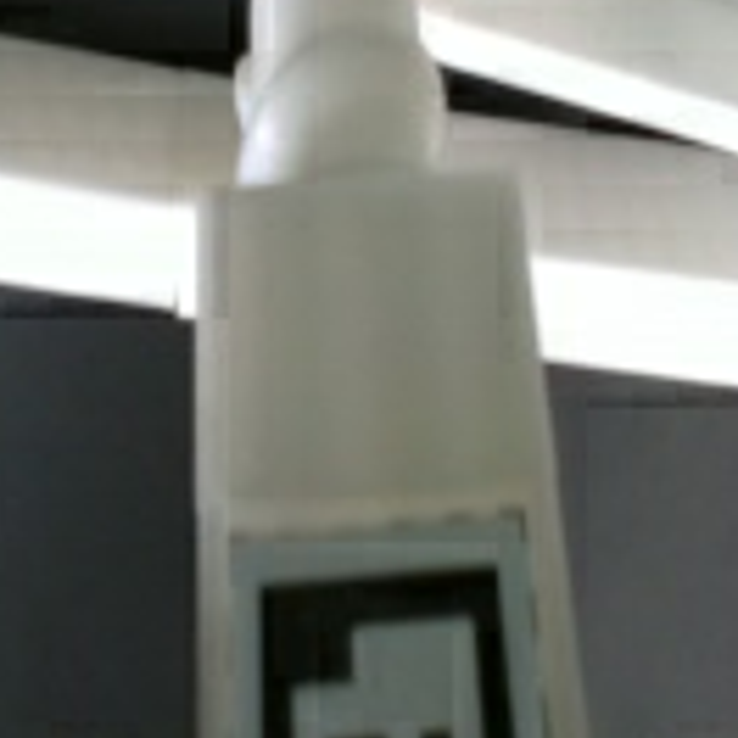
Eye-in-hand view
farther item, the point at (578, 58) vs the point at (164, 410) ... The point at (164, 410).
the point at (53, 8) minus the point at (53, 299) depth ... -0.040m.
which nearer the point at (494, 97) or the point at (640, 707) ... The point at (494, 97).
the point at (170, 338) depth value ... 0.267m.
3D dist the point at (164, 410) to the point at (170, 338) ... 0.019m.
